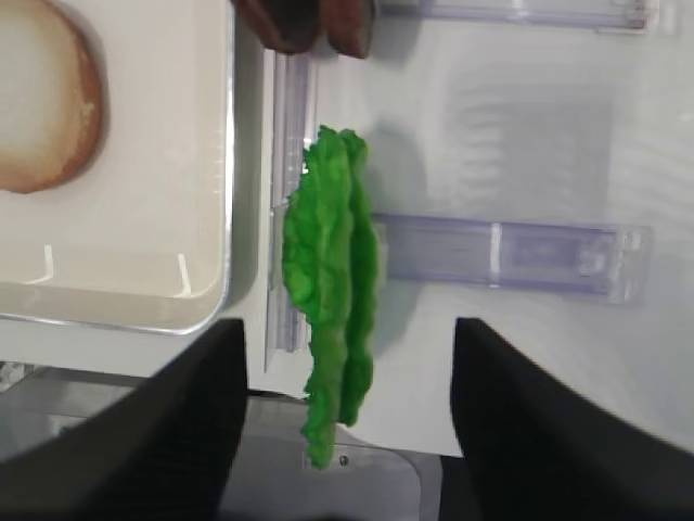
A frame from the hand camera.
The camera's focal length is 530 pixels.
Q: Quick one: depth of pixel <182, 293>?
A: Approx. 285mm.
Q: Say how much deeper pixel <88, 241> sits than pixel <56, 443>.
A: Approx. 213mm.
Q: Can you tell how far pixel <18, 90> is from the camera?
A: Approx. 248mm.
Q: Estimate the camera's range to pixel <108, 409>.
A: Approx. 81mm.
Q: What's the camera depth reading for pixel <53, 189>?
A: Approx. 278mm.
